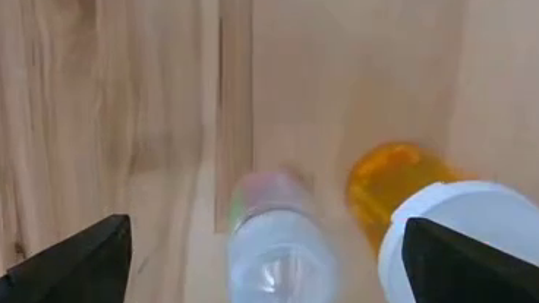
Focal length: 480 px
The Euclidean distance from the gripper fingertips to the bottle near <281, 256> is 2.6 in.
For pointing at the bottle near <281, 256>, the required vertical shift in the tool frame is down.
